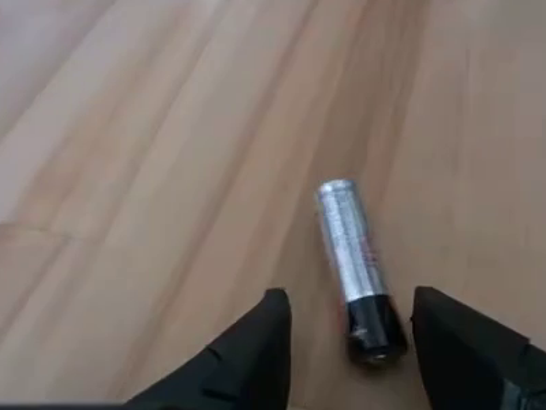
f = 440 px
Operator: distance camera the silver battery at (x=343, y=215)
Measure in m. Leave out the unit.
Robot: 0.123
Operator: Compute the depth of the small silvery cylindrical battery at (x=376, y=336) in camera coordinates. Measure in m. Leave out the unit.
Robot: 0.105
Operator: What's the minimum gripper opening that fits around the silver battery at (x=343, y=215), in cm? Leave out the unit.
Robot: 1.1
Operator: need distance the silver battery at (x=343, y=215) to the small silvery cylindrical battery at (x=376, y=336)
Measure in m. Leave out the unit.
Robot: 0.035
